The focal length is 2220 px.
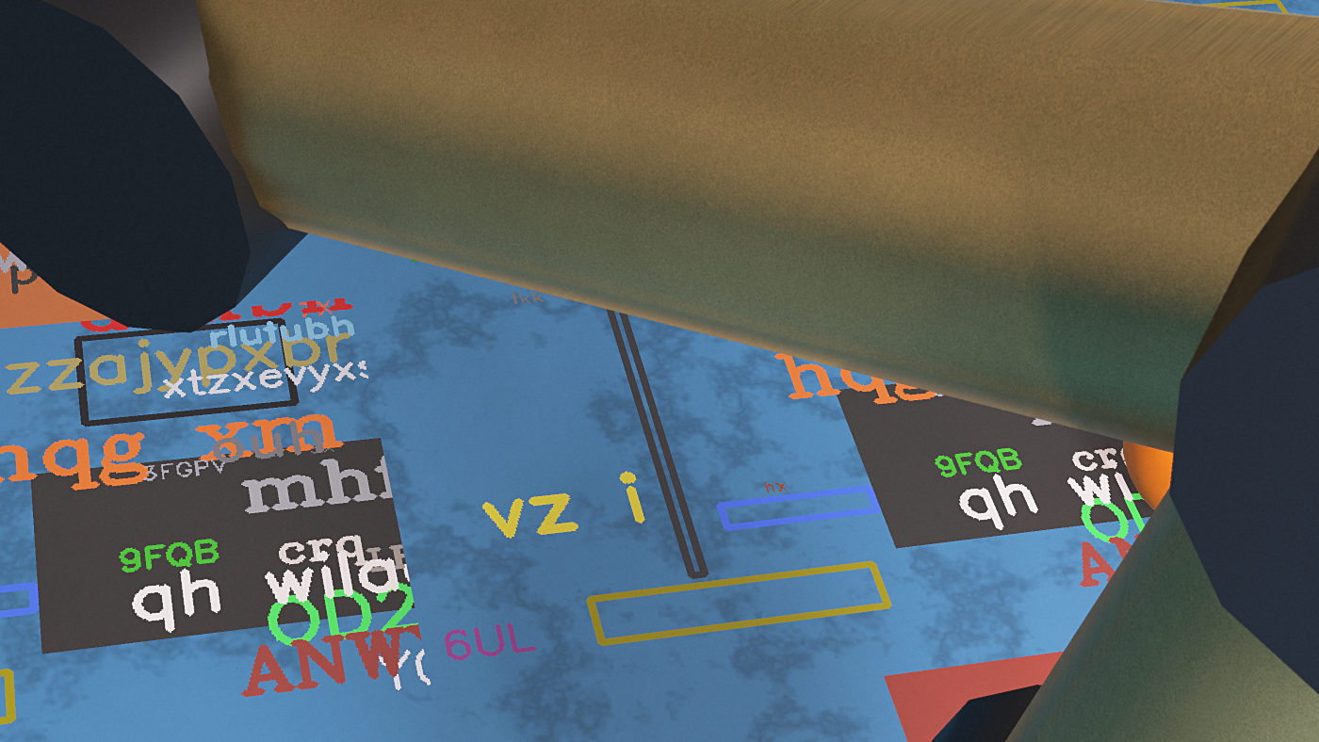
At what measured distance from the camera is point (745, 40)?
1.336 ft

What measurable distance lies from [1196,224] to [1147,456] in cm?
46.5

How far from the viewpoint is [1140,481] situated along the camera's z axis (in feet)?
2.62

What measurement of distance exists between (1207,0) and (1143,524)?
0.34m

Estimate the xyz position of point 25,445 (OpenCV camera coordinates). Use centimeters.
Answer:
(-22.5, 2.7, 78.5)

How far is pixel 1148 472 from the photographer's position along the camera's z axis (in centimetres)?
79.2

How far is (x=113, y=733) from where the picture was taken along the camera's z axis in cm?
70.9

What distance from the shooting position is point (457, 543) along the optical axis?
77.7cm

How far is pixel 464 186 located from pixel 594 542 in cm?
34.4

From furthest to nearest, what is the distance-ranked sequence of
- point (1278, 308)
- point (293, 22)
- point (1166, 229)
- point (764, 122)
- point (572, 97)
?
1. point (293, 22)
2. point (572, 97)
3. point (764, 122)
4. point (1166, 229)
5. point (1278, 308)

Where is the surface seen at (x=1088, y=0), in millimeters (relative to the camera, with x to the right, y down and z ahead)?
(73, -63, 378)

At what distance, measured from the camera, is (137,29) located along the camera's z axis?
0.50 metres

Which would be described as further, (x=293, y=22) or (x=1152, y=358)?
(x=293, y=22)

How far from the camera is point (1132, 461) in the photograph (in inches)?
31.51

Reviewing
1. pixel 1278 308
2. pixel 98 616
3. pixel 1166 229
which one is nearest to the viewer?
pixel 1278 308

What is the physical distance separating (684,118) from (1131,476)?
17.40 inches

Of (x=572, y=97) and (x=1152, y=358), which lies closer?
(x=1152, y=358)

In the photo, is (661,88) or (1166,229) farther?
(661,88)

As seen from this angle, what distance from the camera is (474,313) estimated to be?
0.85 meters

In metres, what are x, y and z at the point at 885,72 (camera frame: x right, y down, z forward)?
(0.039, -0.052, 0.384)

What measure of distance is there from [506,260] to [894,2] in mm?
108

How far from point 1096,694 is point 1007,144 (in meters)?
0.11

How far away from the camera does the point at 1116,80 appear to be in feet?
1.17
